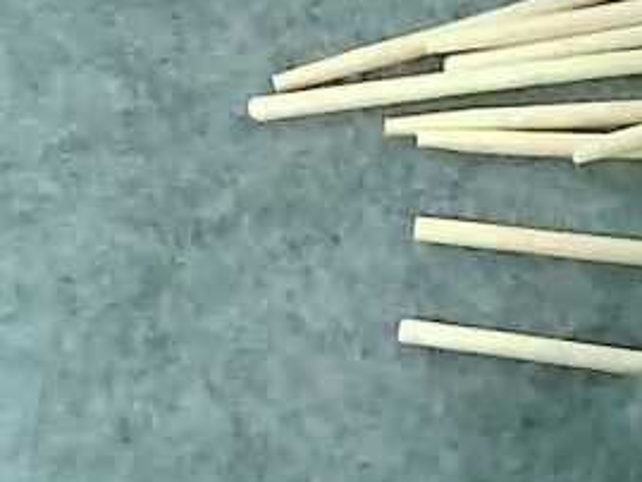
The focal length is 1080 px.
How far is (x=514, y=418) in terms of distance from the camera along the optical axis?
9.10 inches

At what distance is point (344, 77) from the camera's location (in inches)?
10.36

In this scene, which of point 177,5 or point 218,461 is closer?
point 218,461

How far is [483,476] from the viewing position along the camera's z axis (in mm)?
227

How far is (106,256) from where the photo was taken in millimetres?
254

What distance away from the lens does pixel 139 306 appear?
248 mm

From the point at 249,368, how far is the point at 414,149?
65 mm

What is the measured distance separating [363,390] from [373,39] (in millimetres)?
87

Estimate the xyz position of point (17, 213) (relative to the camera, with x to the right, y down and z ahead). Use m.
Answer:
(-0.071, -0.006, 0.260)

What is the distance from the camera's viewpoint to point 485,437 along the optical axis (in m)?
0.23

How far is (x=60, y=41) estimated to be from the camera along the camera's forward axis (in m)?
0.28

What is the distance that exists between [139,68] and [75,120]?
0.066 ft

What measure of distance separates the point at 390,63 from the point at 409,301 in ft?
0.19

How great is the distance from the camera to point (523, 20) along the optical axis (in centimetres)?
25.9

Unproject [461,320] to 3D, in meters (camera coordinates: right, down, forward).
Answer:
(0.032, 0.018, 0.240)

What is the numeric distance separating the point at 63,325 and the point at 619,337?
126 mm

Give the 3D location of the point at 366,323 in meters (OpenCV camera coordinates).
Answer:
(0.010, 0.019, 0.242)

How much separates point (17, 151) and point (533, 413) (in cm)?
13.7

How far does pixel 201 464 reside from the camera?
23.4 cm

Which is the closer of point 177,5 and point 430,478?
point 430,478
